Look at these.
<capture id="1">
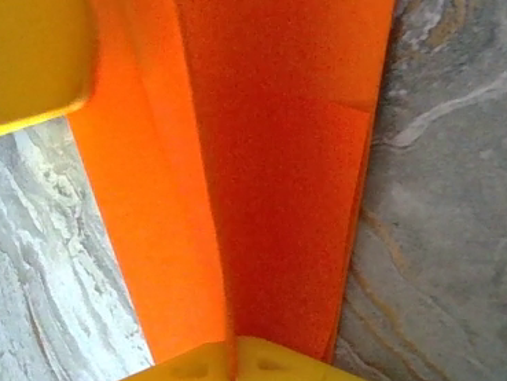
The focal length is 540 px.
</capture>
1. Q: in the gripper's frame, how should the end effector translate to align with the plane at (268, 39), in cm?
Roughly 0.6 centimeters right and 5.3 centimeters up.
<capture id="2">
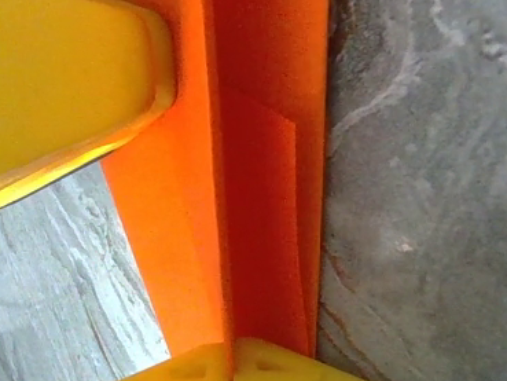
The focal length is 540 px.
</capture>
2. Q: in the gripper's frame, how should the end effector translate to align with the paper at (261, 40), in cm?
Translate 0.4 centimeters right and 5.5 centimeters up.
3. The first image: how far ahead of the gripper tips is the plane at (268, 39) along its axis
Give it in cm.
1.8 centimeters in the pointing direction.
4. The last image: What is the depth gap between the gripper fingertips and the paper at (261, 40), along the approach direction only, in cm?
Around 0.7 centimeters forward.
